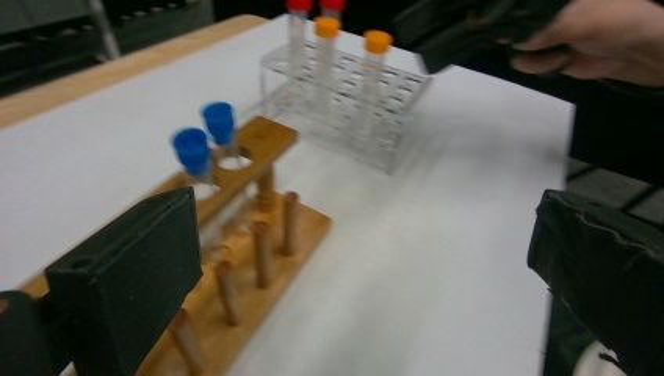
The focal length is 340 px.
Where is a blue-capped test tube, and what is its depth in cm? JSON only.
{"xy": [190, 138], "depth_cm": 15.7}
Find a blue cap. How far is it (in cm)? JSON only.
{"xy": [218, 112], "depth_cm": 17.5}
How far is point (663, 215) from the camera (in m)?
1.191
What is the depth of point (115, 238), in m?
0.062
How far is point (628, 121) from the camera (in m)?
1.070
